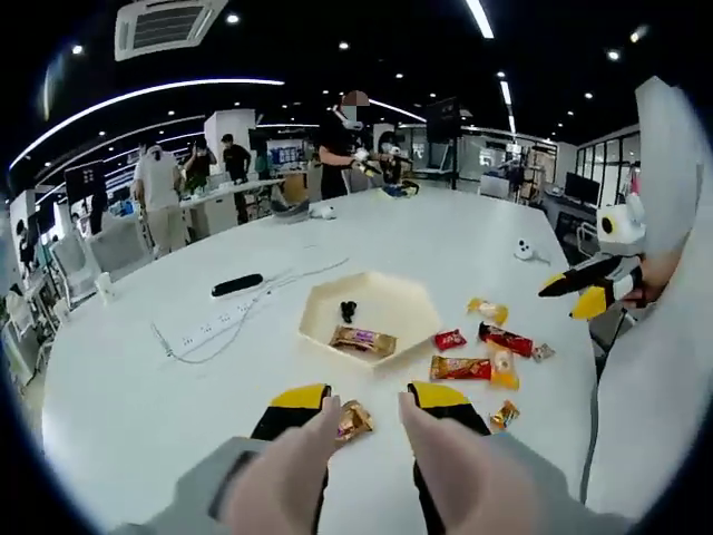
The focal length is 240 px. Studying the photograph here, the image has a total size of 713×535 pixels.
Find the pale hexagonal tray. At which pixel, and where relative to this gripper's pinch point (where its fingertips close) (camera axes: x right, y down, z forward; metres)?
[379,299], offset (0.028, -0.008, 0.282)

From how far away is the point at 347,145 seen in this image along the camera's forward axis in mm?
1374

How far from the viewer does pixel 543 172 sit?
383.3 centimetres

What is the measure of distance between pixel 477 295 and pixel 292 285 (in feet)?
1.197

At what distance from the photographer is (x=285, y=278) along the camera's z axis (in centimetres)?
48.7

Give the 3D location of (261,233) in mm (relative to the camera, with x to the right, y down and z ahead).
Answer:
(-367, -146, 773)

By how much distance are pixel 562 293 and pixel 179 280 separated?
31.18 inches

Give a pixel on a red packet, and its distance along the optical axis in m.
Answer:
[450,339], 0.307 m

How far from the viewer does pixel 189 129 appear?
382.4cm

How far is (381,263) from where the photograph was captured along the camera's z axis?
1.783 ft

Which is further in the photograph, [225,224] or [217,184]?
[217,184]

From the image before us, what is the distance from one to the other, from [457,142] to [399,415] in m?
2.041

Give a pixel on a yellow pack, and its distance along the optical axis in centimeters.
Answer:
(487, 311), 35.2 centimeters

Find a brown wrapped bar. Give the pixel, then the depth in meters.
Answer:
(362, 341), 0.294 meters

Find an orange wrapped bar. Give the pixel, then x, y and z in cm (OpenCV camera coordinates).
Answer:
(460, 368), at (11.8, 11.5, 25.7)

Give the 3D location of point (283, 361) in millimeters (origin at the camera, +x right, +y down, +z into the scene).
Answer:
(-109, 116, 288)

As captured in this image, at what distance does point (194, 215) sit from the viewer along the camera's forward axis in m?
2.317

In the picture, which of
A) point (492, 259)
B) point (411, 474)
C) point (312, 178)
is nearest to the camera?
point (411, 474)

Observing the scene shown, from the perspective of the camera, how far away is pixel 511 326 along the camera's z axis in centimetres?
33.2

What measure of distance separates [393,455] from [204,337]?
0.333 meters

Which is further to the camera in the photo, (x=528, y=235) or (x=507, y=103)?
(x=507, y=103)

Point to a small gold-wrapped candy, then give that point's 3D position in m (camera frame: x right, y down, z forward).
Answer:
[354,420], at (-0.010, 0.143, 0.200)

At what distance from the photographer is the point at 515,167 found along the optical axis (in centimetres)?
402.3
